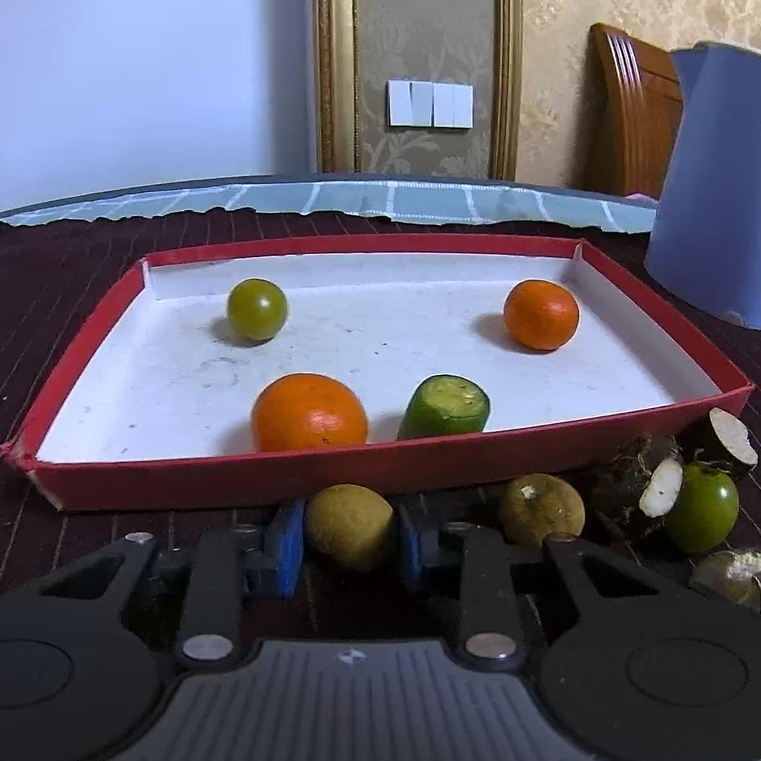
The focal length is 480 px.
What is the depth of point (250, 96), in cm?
78.3
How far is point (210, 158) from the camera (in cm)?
83.8
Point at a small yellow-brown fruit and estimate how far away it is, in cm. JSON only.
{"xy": [350, 526], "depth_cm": 13.2}
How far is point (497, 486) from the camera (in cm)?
17.5
